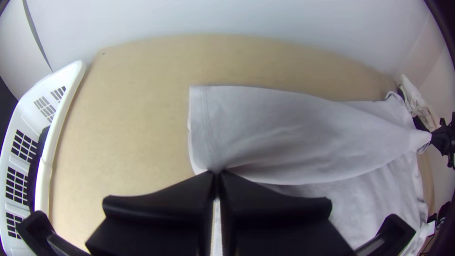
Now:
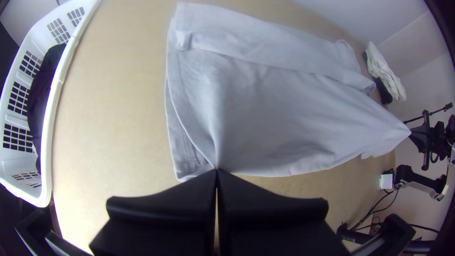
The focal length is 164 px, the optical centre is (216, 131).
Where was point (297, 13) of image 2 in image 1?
[344, 71]
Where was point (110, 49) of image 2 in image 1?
[97, 201]
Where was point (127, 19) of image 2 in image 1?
[114, 134]
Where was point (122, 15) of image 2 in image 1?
[106, 123]
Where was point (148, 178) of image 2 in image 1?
out of view
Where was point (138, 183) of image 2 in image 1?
out of view
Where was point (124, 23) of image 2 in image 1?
[110, 145]
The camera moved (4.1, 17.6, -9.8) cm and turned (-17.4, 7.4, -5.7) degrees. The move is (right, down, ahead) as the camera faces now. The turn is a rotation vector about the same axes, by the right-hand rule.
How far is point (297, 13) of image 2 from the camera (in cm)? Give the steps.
Match in image 1: (344, 71)
Lens distortion: too large to triangulate
Depth ~ 38.5 cm
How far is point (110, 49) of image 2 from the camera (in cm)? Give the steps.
Match in image 1: (97, 201)
Lens distortion: too large to triangulate
Depth ~ 22.9 cm
